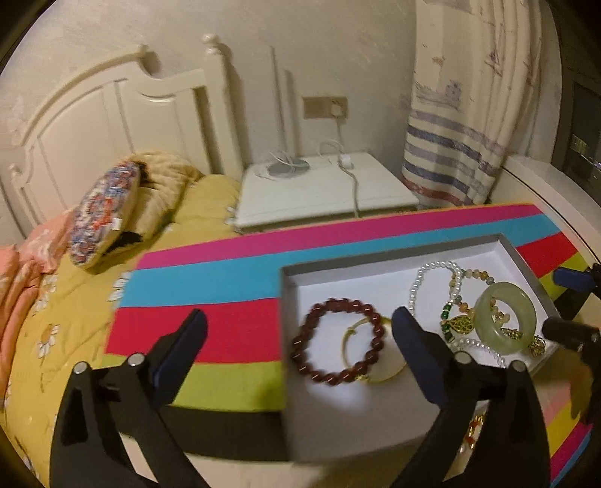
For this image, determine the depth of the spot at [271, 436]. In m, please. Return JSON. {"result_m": 0.128}
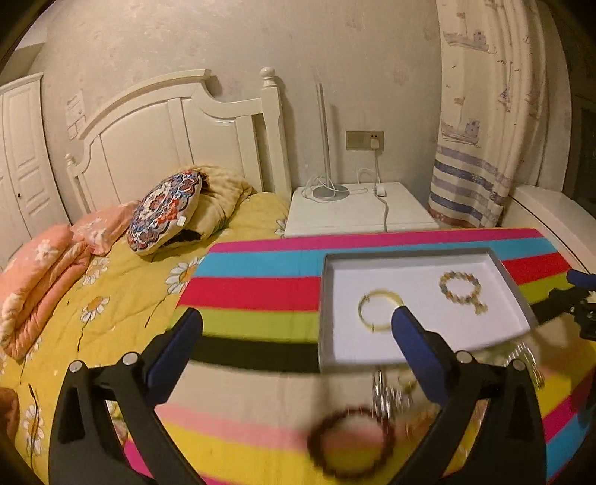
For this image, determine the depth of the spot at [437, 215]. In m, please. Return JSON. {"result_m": 0.735}
